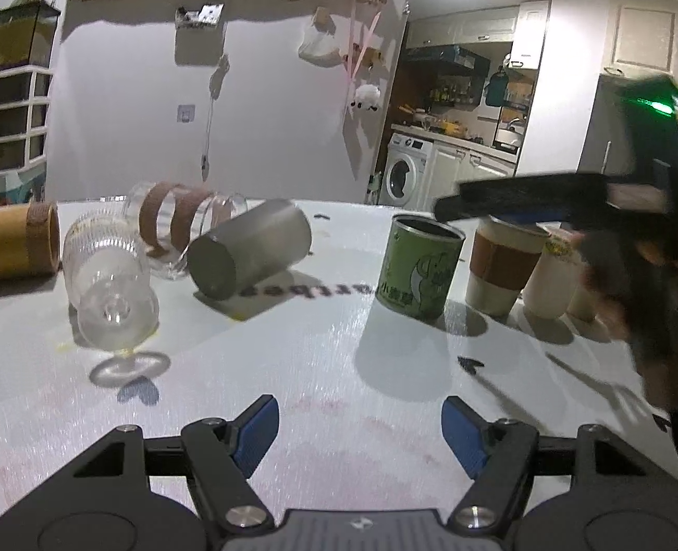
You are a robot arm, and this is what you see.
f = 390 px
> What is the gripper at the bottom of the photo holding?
It isn't holding anything; its jaws are open and empty.
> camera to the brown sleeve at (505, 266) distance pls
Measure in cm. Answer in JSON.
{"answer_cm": 36.7}
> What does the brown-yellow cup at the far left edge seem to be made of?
Bamboo or wood
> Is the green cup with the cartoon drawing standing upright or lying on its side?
Standing upright
